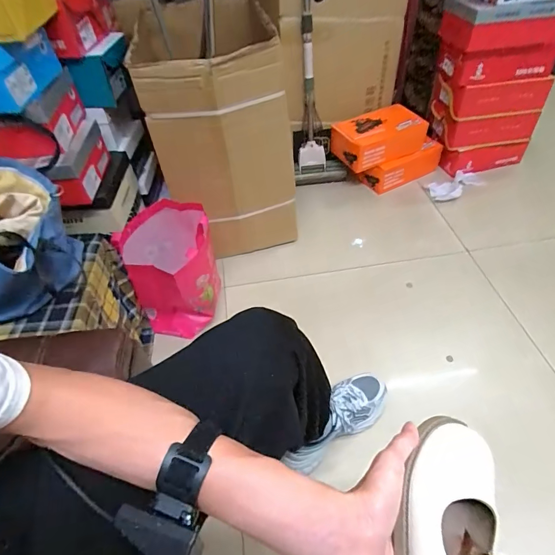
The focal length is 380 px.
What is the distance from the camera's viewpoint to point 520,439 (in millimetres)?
855

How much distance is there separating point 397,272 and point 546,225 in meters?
0.52

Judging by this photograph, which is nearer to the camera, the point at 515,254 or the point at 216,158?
the point at 216,158

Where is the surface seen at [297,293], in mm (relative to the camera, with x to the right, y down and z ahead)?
(65, 52, 1200)

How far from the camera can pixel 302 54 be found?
1199mm

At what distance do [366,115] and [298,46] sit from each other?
1.109 feet

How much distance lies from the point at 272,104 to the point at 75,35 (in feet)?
1.63

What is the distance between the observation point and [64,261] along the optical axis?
724mm

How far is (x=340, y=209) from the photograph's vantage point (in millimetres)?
1408

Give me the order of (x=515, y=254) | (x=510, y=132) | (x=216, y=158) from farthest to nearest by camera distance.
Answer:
(x=510, y=132)
(x=515, y=254)
(x=216, y=158)

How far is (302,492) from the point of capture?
0.29 m

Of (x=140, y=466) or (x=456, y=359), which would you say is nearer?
(x=140, y=466)

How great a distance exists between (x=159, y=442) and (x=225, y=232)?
960 millimetres

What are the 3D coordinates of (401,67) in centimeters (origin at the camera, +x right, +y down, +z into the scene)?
(46.7, -79.3, 142.0)

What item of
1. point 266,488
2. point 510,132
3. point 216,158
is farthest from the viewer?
point 510,132

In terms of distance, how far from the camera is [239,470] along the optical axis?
0.29 metres

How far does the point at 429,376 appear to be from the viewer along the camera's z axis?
98.4 centimetres

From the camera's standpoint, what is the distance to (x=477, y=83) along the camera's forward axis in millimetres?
1207

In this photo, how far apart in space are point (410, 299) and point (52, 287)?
92.1 cm

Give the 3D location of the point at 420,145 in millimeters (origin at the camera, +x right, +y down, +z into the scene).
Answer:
(506, -470, 1333)

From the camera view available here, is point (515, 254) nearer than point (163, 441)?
No

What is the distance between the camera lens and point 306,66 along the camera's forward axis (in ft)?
4.10

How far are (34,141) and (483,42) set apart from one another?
1242 millimetres
